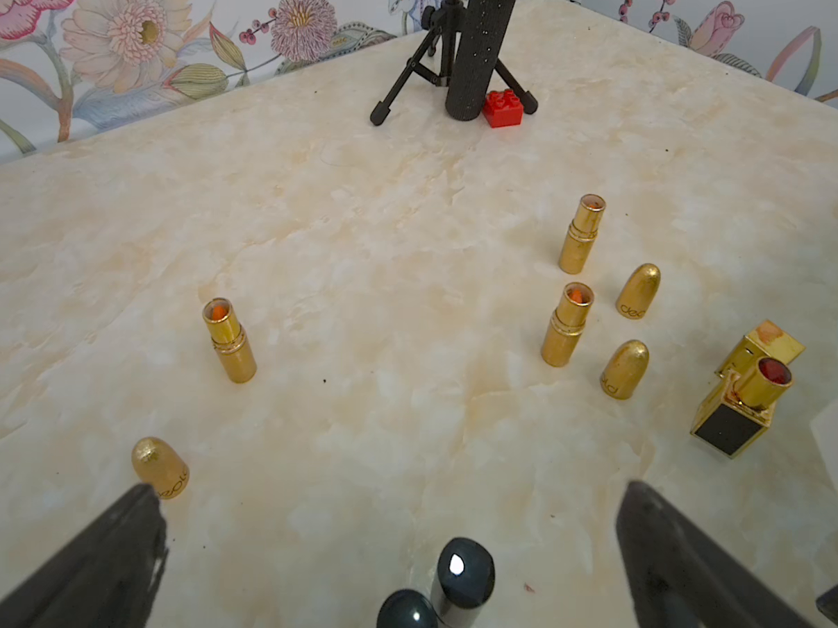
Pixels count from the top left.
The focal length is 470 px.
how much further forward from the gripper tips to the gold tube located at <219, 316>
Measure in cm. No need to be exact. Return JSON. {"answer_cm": 15}
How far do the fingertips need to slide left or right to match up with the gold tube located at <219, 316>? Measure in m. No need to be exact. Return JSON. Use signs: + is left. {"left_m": 0.10}
